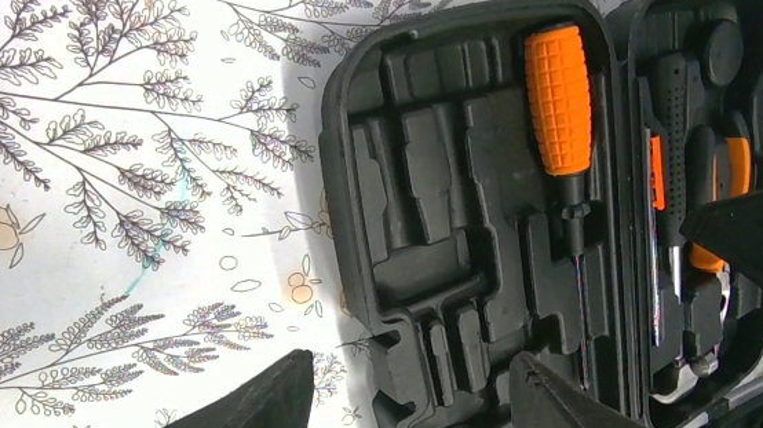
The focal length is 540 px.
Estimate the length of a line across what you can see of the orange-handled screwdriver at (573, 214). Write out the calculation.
True size ≈ 14.1 cm
Endpoints: (551, 29), (587, 320)
Apparent size = √((587 - 551)² + (320 - 29)²) = 293 px
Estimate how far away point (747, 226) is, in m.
0.249
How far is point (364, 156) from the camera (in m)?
0.193
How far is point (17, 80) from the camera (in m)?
0.157
